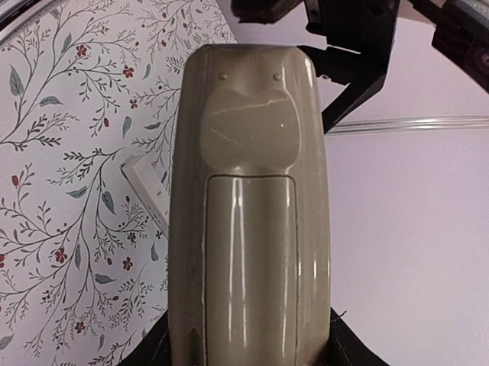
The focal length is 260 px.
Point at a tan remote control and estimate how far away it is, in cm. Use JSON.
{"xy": [248, 276], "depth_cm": 6.3}
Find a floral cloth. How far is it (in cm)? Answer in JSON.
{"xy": [90, 76], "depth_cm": 25.5}
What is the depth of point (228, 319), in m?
0.06
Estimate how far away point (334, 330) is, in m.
0.07
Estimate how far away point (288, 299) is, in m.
0.06
